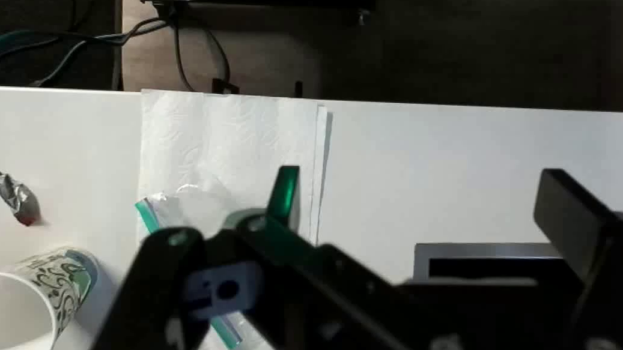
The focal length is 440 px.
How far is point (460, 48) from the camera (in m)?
1.348
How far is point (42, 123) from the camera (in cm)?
43.6
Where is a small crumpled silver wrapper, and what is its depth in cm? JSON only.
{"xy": [17, 198], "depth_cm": 43.6}
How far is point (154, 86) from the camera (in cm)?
127.2
